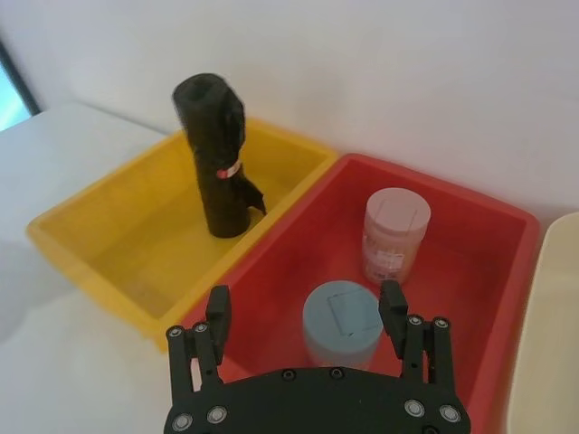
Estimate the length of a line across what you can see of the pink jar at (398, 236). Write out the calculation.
Physical size: about 4.5 cm
Opposite edges: (363, 232), (421, 240)
Apparent size = sqrt((421 - 363)^2 + (240 - 232)^2) = 59 px
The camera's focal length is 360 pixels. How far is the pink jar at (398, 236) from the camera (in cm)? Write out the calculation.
Distance = focal length * physical size / apparent size = 360 * 4.5 / 59 = 27.5 cm
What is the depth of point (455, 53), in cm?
27.1
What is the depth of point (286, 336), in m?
0.297
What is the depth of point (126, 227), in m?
0.383
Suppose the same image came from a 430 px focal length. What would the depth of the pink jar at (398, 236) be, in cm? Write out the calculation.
Distance = focal length * physical size / apparent size = 430 * 4.5 / 59 = 32.8 cm
